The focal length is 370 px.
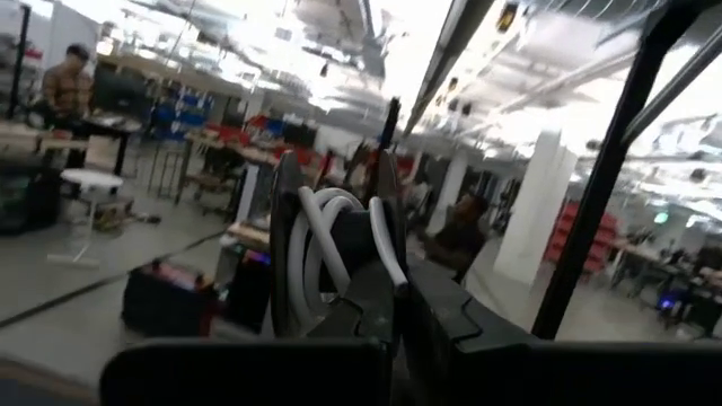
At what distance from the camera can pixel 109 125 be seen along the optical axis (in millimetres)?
3624

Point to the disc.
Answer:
(327, 259)

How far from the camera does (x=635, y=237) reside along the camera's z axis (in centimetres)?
469.5

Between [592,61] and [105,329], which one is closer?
[105,329]

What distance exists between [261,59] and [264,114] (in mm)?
748

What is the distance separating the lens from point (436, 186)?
16.858 feet

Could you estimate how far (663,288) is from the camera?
4.519 metres

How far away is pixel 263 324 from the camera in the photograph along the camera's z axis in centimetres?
255.6

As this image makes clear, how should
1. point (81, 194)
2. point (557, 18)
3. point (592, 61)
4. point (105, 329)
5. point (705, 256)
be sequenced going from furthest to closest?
point (705, 256), point (81, 194), point (592, 61), point (557, 18), point (105, 329)

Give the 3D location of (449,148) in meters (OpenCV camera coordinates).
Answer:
(1.203, -0.804, 5.096)

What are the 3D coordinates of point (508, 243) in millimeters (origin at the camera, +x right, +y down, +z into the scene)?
(2031, 520, 5109)

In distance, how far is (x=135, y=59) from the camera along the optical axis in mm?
4694

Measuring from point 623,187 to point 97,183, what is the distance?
574.7 centimetres

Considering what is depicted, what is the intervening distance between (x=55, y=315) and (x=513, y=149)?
16.423 ft

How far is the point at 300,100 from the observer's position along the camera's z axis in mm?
5120

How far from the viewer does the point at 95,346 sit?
6.793 ft

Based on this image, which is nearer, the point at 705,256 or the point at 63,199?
the point at 63,199

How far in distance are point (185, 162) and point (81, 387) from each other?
3.751 meters
